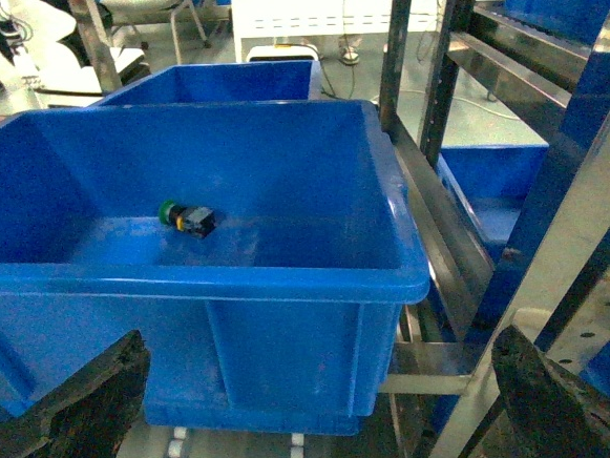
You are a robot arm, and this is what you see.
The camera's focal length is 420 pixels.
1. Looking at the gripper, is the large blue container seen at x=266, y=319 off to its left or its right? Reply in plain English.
From what I can see, left.
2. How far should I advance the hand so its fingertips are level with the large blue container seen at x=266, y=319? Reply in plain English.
The large blue container seen at x=266, y=319: 5.6 in.
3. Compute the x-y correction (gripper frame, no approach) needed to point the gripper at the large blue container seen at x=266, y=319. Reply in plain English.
Move 0.8 in left and 4.4 in down.
